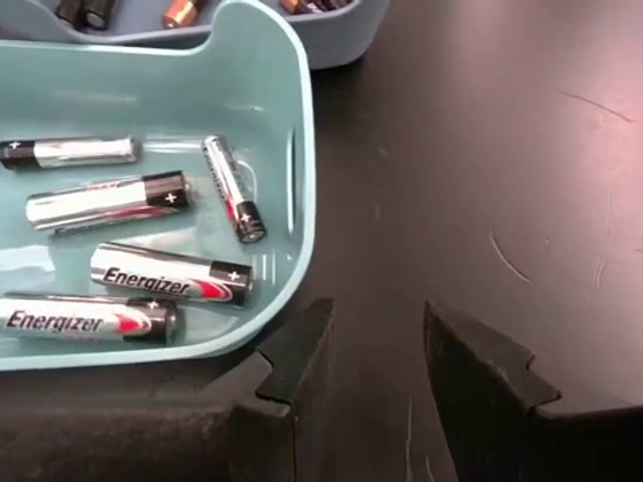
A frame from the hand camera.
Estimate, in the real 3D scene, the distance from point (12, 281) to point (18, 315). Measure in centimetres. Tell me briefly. Looks like 1.7 centimetres.
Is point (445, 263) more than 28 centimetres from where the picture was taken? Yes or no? no
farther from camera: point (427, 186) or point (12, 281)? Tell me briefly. Looks like point (427, 186).
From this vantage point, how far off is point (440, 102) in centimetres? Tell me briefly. 20.0 centimetres.
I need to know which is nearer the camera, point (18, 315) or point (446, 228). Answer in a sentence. Point (18, 315) is closest.
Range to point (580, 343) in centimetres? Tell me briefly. Close to 15.9 centimetres.
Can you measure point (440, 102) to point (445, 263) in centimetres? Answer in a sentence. That's roughly 8.1 centimetres.
